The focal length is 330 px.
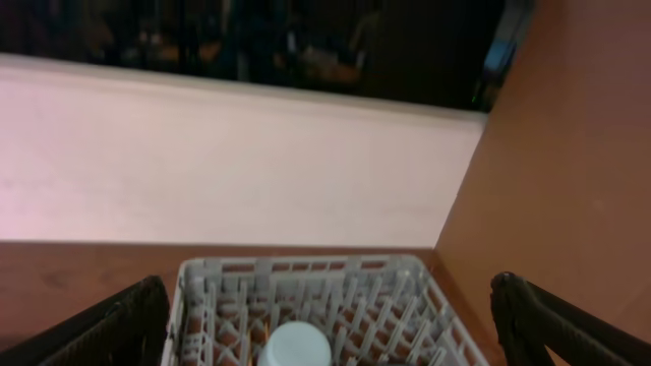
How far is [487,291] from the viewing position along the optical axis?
706 mm

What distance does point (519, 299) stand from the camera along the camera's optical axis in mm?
80

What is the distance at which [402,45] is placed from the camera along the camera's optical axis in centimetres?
69.9

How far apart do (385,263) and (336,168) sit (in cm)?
23.8

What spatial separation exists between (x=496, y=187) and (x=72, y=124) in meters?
0.842

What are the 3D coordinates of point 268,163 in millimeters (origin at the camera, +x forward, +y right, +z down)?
(697, -115, -38)

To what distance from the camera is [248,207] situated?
74.1cm

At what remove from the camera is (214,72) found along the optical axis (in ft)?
2.173

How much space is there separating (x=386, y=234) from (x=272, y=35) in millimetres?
537

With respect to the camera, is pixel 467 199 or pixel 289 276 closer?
pixel 289 276

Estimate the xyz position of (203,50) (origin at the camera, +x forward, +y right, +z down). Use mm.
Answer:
(641, -231, -256)

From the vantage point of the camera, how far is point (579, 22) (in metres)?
0.547

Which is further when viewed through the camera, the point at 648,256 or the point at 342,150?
the point at 342,150

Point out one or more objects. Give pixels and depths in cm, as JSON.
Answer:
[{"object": "rack", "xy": [304, 285], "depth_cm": 66.3}]

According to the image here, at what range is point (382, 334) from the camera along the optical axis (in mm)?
643

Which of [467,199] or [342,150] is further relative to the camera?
[467,199]

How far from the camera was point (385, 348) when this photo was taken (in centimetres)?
61.0

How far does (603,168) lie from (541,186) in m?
0.107
